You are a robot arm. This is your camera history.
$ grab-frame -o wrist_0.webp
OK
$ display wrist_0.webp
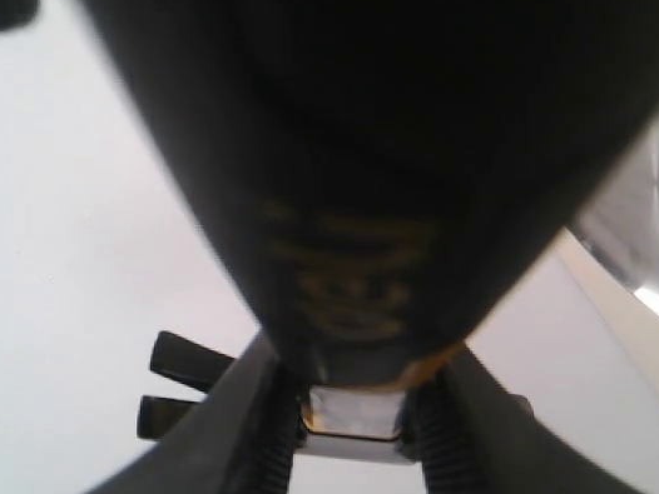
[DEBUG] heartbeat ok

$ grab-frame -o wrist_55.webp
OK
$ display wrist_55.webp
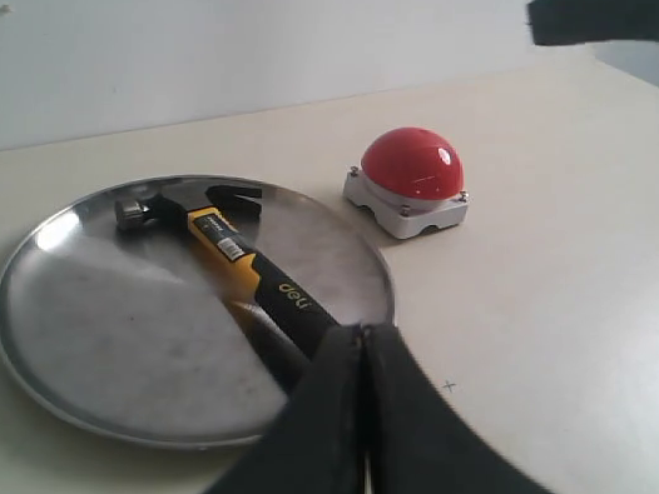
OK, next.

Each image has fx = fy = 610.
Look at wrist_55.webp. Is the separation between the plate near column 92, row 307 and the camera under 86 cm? yes
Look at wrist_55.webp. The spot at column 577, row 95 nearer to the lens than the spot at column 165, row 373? no
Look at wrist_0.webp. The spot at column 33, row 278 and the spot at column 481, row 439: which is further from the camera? the spot at column 33, row 278
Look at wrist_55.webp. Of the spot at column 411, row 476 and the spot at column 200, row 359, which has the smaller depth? the spot at column 411, row 476
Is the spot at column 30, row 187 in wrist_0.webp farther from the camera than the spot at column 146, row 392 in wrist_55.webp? yes
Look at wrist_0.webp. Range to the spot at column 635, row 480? 65.4 cm
